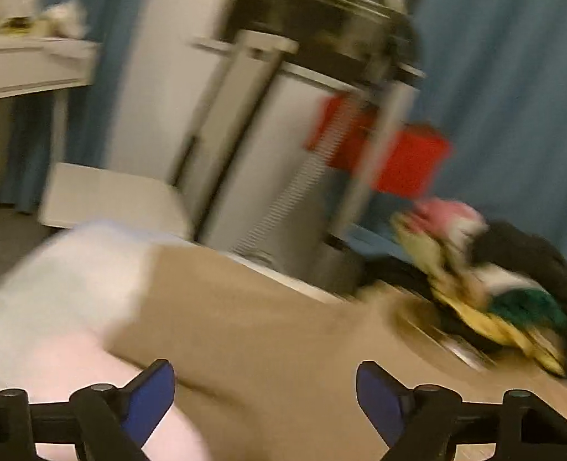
The surface at (x=536, y=307) vs the surface at (x=187, y=53): is the first one nearer the camera? Answer yes or no.
yes
How far back from the lens is the surface at (x=321, y=26)? Use a full sentence.
The surface at (x=321, y=26) appears at a camera distance of 1.44 meters.
What's the depth of the surface at (x=151, y=100) in this frame? Use a full sentence.
The camera is separated from the surface at (x=151, y=100) by 1.47 meters.
I want the one farther from the camera, the surface at (x=394, y=92) or the surface at (x=475, y=46). Use a full sentence.
From the camera's viewpoint, the farther of the surface at (x=394, y=92) and the surface at (x=475, y=46) is the surface at (x=475, y=46).
